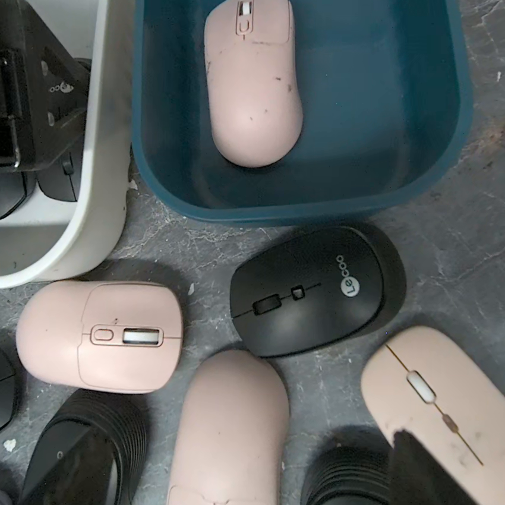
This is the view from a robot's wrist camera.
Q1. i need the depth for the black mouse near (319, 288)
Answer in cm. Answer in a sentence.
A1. The range from the camera to the black mouse near (319, 288) is 20.9 cm.

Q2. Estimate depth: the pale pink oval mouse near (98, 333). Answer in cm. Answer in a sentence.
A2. The pale pink oval mouse near (98, 333) lies at roughly 21.9 cm from the camera.

